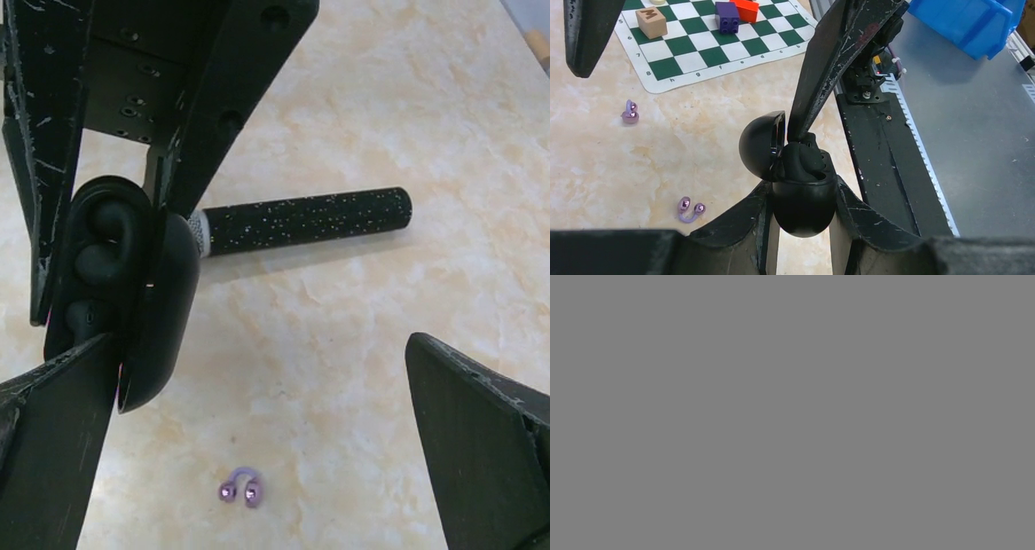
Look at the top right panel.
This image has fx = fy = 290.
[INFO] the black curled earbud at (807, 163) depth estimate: 4.0 in.
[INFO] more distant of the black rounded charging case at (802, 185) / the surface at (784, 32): The surface at (784, 32).
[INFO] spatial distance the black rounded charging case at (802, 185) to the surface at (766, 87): 14.5 in.
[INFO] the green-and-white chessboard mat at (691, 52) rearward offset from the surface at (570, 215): 6.0 in.
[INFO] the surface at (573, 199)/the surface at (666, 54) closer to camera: The surface at (573, 199).
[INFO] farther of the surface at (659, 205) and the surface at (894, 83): The surface at (894, 83).
